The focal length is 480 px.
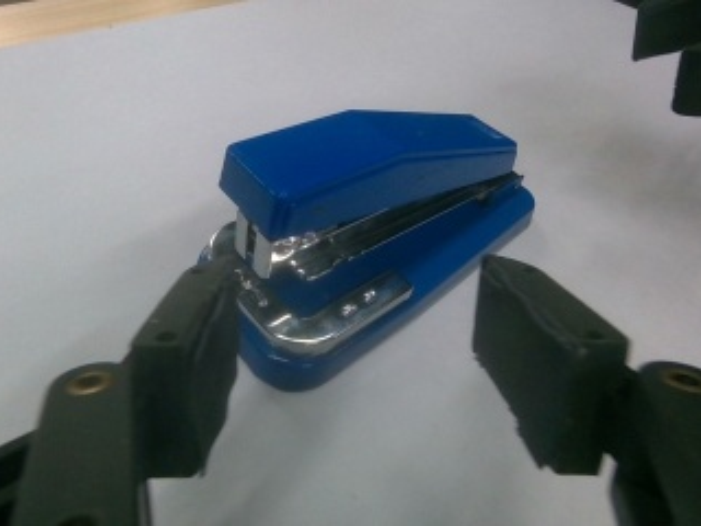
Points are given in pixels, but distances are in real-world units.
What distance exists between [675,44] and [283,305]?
0.618ft

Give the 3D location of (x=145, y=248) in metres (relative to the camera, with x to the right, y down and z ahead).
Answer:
(-0.069, -0.005, 0.156)

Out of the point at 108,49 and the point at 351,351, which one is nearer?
the point at 351,351

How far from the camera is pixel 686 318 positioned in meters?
0.18

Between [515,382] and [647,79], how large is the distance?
32.6 cm

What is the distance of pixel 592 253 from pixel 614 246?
1.3cm

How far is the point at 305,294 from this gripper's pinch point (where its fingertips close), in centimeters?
2.3

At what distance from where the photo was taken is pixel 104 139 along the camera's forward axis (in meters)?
0.19

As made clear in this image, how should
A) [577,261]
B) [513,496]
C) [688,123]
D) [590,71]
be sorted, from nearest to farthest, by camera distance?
[513,496]
[577,261]
[688,123]
[590,71]

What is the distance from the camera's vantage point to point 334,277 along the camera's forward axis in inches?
5.43

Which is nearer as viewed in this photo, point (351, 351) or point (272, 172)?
point (272, 172)

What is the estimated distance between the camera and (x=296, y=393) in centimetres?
13.3

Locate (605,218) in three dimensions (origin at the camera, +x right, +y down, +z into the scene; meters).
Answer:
(0.111, -0.020, 0.217)

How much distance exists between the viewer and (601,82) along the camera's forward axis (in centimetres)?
31.3

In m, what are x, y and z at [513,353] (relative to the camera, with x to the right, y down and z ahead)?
(0.029, 0.016, 0.087)

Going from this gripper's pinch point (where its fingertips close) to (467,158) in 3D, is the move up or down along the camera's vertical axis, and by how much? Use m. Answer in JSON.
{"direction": "up", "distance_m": 0.040}

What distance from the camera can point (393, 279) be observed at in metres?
0.15

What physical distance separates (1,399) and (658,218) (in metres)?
0.26

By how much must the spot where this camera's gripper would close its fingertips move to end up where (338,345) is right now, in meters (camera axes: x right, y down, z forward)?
(-0.004, 0.016, 0.021)

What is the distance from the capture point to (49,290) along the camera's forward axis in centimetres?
13.8

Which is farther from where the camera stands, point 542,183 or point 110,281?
point 542,183

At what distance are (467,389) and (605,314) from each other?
6.8 cm

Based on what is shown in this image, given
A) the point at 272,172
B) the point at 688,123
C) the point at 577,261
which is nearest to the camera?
the point at 272,172

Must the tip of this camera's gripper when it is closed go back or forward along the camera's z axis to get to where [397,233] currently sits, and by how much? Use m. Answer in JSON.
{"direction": "forward", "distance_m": 0.036}

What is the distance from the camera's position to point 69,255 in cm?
14.8

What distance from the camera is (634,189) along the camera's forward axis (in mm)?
236
